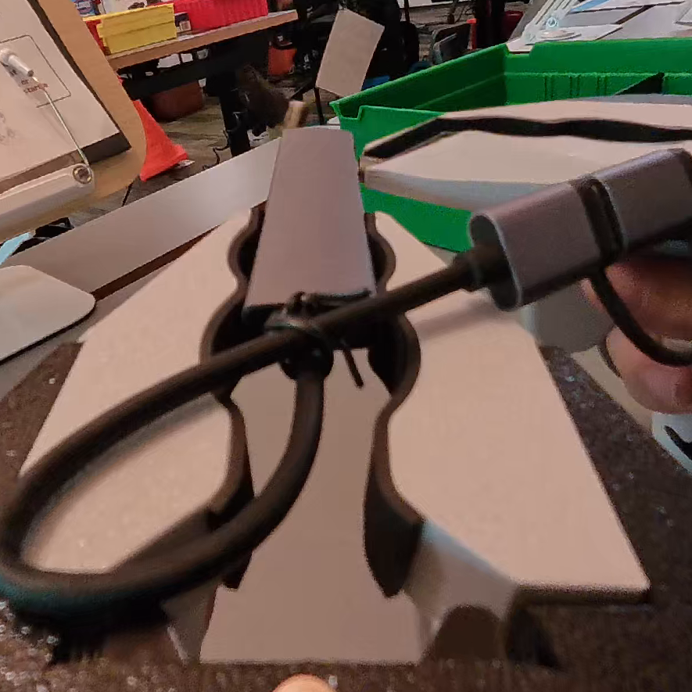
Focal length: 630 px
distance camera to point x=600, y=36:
110 cm.
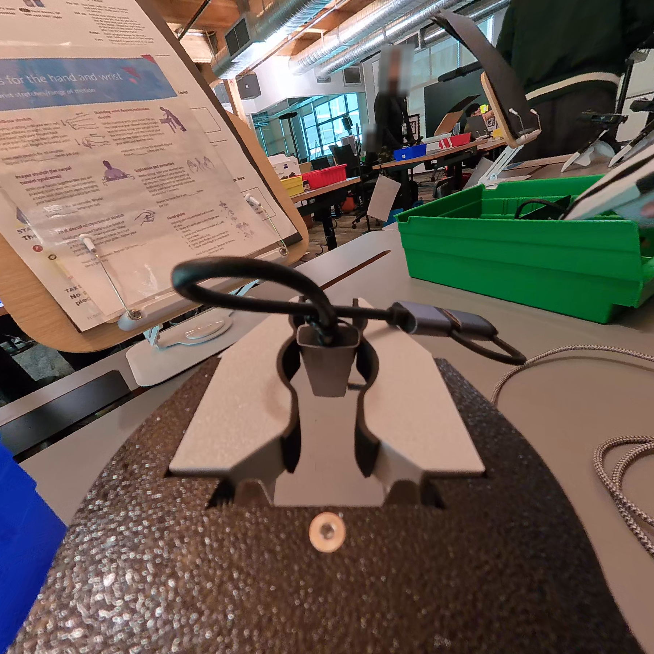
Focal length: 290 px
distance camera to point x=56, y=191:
29 cm.
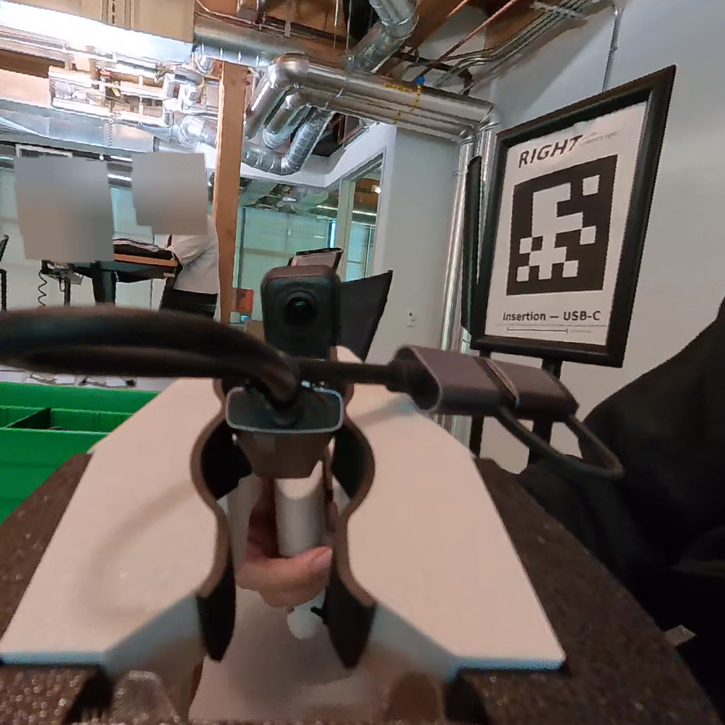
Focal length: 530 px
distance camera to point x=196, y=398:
11 cm.
